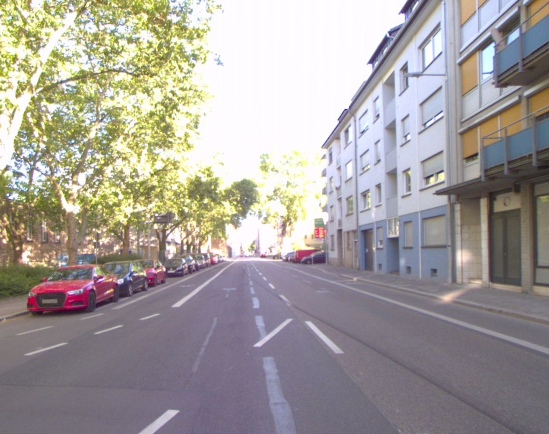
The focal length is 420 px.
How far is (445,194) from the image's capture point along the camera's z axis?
1719 centimetres

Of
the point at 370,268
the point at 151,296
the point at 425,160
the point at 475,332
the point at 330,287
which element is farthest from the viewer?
the point at 370,268

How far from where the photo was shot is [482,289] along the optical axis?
15.9m

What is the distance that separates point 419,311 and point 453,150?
8.93 m

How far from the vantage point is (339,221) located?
134 feet

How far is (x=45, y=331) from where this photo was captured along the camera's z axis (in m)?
9.63

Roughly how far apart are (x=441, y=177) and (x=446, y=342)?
15623 millimetres

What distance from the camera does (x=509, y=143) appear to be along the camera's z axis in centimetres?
1239

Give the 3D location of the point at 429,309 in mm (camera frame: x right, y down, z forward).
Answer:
(4436, 2718, 12504)

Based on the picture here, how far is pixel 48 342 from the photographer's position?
817cm

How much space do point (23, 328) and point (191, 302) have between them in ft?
18.3

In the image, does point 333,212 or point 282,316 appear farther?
point 333,212

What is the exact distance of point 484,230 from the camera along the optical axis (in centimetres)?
1601

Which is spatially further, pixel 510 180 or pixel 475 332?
pixel 510 180

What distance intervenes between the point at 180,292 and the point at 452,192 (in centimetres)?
1174

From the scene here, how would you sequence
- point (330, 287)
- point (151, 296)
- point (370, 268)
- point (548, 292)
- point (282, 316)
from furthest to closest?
point (370, 268), point (330, 287), point (151, 296), point (548, 292), point (282, 316)

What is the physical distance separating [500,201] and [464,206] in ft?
7.45

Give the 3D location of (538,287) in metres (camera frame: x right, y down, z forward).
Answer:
(7.84, 2.17, 13.29)

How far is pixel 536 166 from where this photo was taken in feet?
36.9

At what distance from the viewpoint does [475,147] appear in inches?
670

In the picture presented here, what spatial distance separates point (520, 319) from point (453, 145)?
32.6ft

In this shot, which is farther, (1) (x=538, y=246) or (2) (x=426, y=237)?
(2) (x=426, y=237)

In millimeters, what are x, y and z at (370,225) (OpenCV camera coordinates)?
(6546, 756, 30397)
